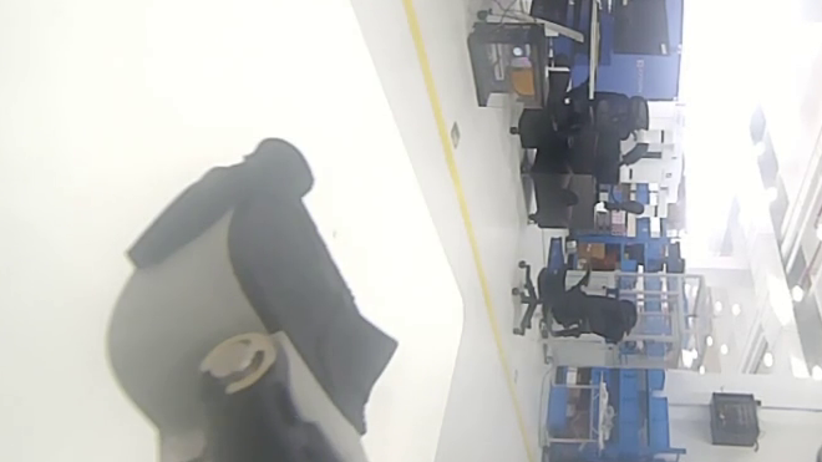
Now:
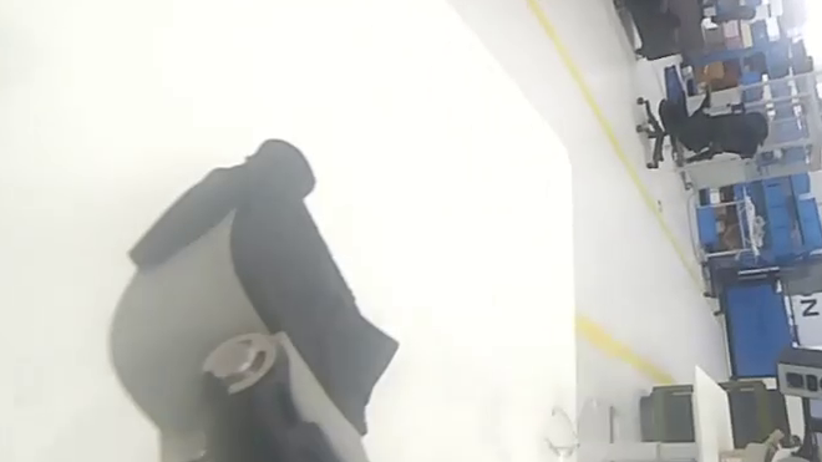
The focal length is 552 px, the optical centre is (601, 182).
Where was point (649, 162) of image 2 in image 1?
[516, 327]
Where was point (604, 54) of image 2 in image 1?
[499, 211]
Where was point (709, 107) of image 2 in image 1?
[586, 285]
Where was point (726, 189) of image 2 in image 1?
[584, 371]
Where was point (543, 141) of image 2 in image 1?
[448, 295]
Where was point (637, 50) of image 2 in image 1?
[530, 215]
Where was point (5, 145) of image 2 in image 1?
[64, 234]
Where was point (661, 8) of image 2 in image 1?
[563, 184]
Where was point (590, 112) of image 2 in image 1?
[474, 265]
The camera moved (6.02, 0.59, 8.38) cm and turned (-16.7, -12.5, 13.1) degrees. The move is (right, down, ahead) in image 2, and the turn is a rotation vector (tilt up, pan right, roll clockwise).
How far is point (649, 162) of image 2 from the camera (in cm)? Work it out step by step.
Same point in image 1: (516, 327)
Lens distortion: small
Corrected for the turn = (516, 327) rotated by (16.7, 12.5, -13.1) degrees = (653, 165)
Disparity in x = 653 - 649 = 4 px, too small to triangulate
Estimated depth: about 490.6 cm
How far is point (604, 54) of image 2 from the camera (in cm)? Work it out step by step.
Same point in image 1: (499, 211)
Lens distortion: small
Corrected for the turn = (499, 211) rotated by (16.7, 12.5, -13.1) degrees = (610, 58)
Disparity in x = 610 - 604 = 6 px, too small to triangulate
Estimated depth: about 402.7 cm
